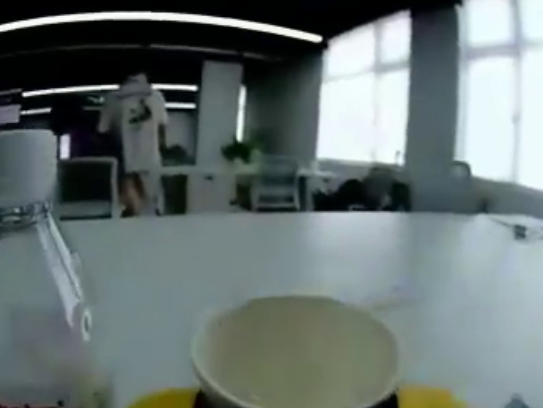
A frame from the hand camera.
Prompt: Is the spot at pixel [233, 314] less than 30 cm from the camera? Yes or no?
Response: Yes.

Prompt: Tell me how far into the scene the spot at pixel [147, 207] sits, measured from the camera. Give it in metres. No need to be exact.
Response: 2.40

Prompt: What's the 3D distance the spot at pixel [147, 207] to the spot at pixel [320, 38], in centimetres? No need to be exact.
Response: 312

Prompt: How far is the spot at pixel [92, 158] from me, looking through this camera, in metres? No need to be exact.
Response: 1.88

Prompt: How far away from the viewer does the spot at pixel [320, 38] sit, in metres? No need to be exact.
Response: 3.98

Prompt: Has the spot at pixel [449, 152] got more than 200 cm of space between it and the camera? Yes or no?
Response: Yes.

